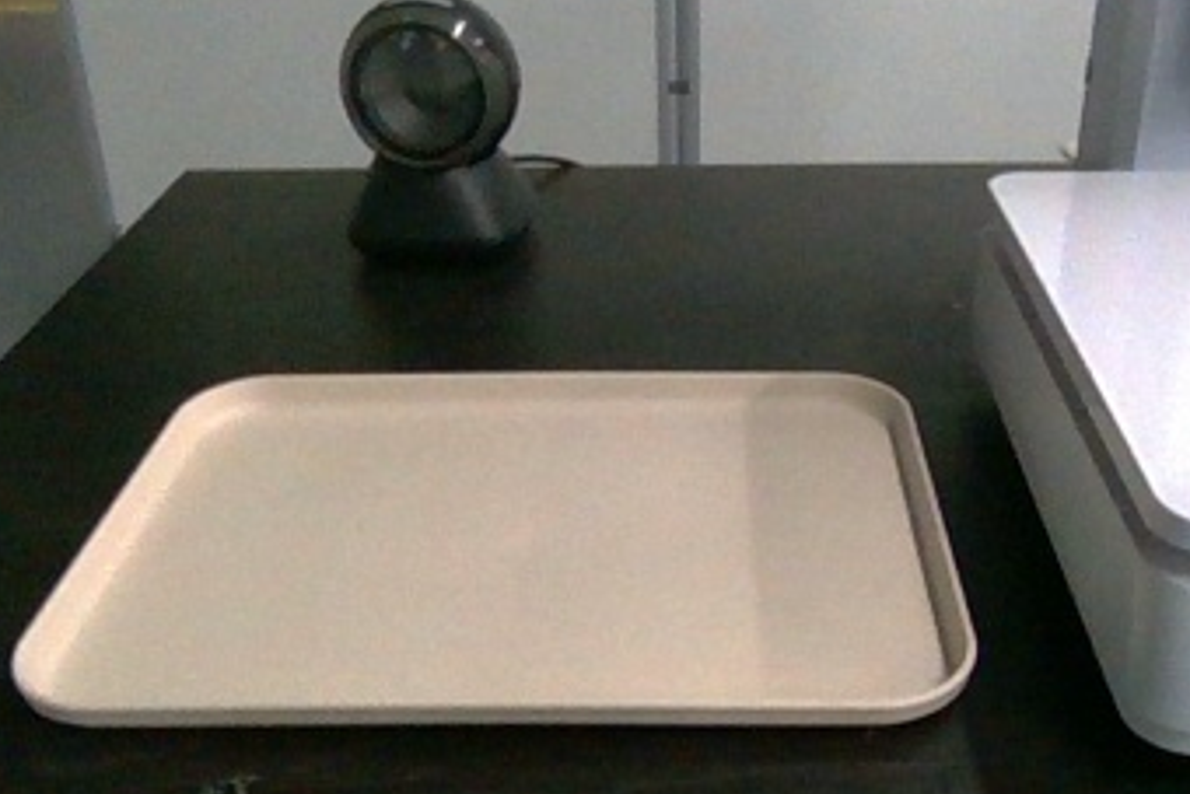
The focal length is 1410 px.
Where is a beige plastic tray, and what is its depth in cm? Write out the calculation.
Position in the image: (334, 547)
Endpoints: (82, 549), (946, 549)
Apparent span = 946 − 82 = 864 px
Actual span ≈ 30.2 cm
Depth = focal length × actual span / apparent span = 1410 × 30.2 / 864 = 49.3 cm
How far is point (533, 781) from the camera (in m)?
0.409
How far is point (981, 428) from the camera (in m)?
0.580
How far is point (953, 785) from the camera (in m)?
0.403
